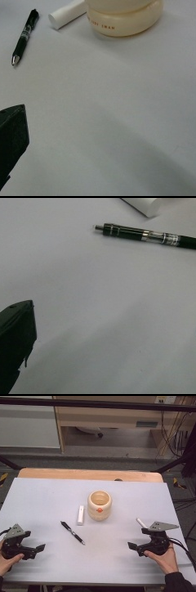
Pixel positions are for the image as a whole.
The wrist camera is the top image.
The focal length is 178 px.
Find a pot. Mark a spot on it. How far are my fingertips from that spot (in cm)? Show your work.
Where the fingertips would meet: pixel (110, 108), depth ≈ 11.2 cm
Pot: pixel (124, 15), depth ≈ 20.9 cm
Forward = object depth − fingertip depth = 20.9 − 11.2 = 9.7 cm
Right of the fingertips ≈ 2.4 cm
Down from the fingertips ≈ -10.3 cm
Total distance = √(forward² + right² + down²) = √(9.7² + 2.4² + (-10.3)²) = 14.4 cm
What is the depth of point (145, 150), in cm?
14.4
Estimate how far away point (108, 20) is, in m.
0.215
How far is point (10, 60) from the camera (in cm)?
25.7
